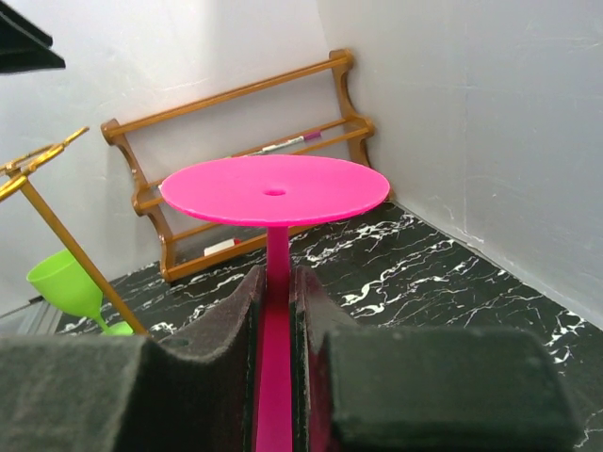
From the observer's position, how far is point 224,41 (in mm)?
749

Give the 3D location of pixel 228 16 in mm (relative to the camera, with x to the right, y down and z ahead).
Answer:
(-147, -425, 733)

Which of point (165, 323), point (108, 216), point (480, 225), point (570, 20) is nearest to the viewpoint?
point (570, 20)

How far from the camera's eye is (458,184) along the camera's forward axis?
22.70 inches

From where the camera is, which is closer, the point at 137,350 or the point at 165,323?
the point at 137,350

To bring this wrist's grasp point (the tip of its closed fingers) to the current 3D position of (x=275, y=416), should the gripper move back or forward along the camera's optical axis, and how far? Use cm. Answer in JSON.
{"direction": "back", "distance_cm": 2.3}

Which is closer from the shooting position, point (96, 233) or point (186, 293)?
point (186, 293)

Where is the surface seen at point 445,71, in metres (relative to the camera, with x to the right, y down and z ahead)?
(0.199, -0.220, 0.512)

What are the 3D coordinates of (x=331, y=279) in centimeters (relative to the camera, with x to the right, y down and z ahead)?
(4.7, 8.1, 60.3)

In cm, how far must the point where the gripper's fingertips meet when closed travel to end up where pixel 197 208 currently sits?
5.6

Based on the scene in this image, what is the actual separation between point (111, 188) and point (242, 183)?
0.78 metres

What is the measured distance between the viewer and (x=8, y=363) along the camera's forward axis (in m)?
0.03

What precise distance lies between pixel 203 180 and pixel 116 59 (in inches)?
28.94

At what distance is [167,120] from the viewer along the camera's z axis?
30.45 inches

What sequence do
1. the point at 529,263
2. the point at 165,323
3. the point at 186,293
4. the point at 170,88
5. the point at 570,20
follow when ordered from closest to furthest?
the point at 570,20 < the point at 529,263 < the point at 165,323 < the point at 186,293 < the point at 170,88

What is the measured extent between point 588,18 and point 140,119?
0.71 meters

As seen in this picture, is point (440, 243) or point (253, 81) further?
point (253, 81)

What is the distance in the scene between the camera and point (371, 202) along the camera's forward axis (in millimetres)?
106

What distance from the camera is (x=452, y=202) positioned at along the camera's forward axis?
23.85 inches

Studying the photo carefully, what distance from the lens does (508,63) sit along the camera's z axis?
413 millimetres

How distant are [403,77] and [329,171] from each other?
54.7 centimetres

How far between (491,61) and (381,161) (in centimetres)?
36.3

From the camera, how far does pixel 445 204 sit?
627 millimetres

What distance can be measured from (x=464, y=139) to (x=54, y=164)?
0.77 metres

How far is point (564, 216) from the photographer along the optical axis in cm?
41.5

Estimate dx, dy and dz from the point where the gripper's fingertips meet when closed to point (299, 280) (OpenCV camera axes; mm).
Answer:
(7, 0, -28)

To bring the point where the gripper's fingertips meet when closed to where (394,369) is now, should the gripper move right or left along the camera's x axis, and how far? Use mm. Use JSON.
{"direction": "right", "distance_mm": 16}
